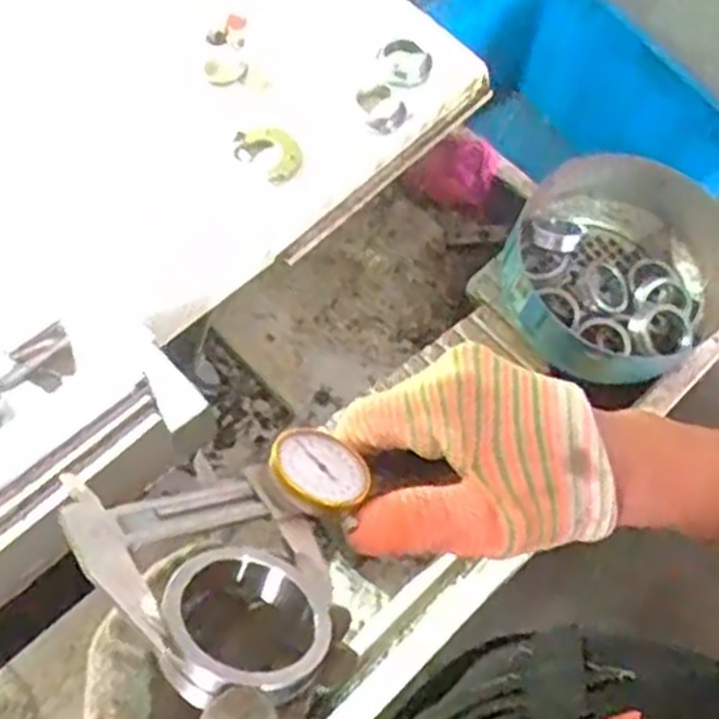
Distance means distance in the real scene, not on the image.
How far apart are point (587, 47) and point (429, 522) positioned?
4.896ft

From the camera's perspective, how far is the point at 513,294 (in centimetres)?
75.5

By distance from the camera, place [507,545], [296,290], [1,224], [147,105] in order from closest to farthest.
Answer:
[507,545] < [1,224] < [147,105] < [296,290]

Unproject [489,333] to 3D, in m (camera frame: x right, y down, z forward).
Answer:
(0.122, -0.024, 0.803)

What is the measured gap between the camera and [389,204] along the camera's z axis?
0.980 metres

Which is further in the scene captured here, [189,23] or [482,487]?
[189,23]

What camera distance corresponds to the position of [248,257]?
28.48 inches

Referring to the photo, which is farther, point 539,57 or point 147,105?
point 539,57

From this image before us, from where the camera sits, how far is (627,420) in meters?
0.369

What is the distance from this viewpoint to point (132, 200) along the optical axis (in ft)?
2.205

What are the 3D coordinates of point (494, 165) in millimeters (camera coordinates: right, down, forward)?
(149, -214, 940)

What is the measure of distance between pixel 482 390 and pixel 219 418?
591 millimetres

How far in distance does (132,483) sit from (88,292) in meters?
0.144

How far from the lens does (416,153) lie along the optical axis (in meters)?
0.783

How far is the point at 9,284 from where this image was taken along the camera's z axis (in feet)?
1.928

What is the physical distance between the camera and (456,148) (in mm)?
944

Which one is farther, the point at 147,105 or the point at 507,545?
the point at 147,105

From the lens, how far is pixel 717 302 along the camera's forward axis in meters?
0.784

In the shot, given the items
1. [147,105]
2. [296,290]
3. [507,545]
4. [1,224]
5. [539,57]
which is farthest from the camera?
[539,57]

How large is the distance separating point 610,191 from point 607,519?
53.8 cm

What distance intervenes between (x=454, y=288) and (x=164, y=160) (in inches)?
14.32

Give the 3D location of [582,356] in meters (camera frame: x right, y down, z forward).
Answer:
(0.189, -0.003, 0.724)

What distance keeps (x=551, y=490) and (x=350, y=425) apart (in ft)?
0.269
